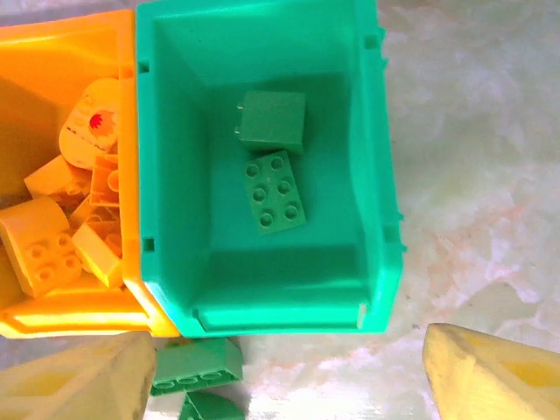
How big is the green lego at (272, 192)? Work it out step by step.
Physical size ≈ 4.8 cm
Endpoints: (262, 157), (283, 229)
Apparent size = sqrt((283 - 262)^2 + (229 - 157)^2) = 75 px
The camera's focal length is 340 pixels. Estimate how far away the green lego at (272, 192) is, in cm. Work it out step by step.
Distance = focal length * physical size / apparent size = 340 * 4.8 / 75 = 21.8 cm
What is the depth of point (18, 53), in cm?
19.3
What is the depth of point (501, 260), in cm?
21.5
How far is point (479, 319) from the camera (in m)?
0.215
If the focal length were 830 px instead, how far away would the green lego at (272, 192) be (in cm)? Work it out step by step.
Distance = focal length * physical size / apparent size = 830 * 4.8 / 75 = 53.1 cm
